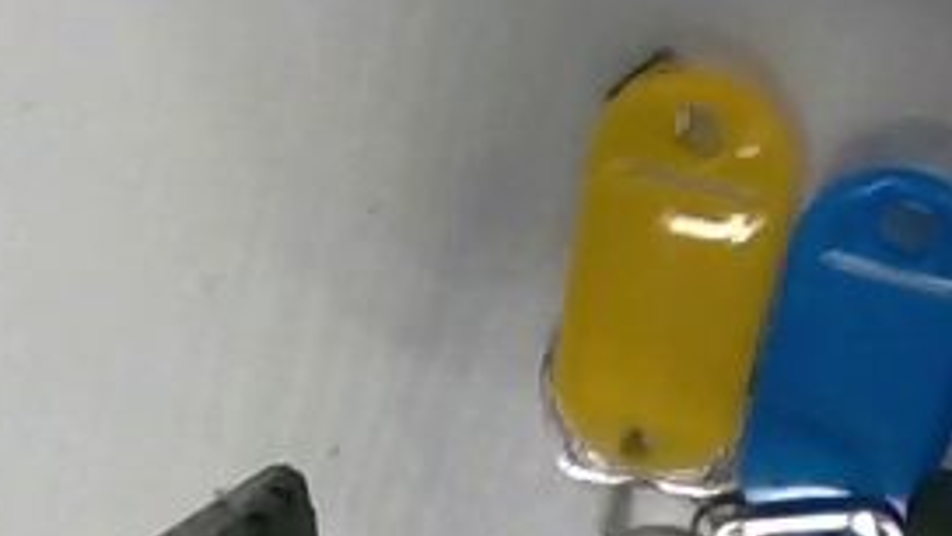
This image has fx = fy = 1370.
the yellow-capped key at <694, 152> breadth (metres):
0.021
the yellow-capped key at <694, 152>–the blue-capped key at <894, 275> distance (metres):
0.024
